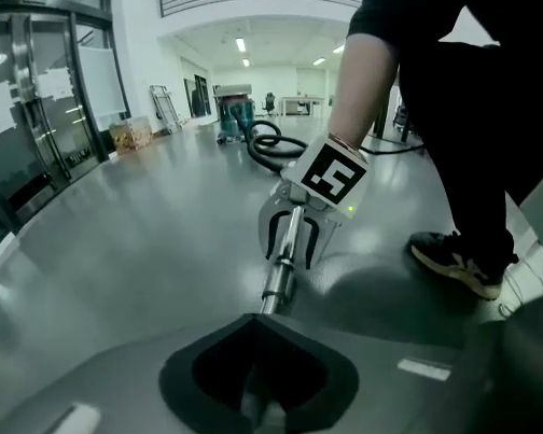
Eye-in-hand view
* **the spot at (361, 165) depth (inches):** 6.6
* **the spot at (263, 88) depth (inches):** 275.4
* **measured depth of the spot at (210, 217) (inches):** 18.4
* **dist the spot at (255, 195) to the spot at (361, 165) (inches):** 16.7
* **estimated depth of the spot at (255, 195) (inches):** 22.1
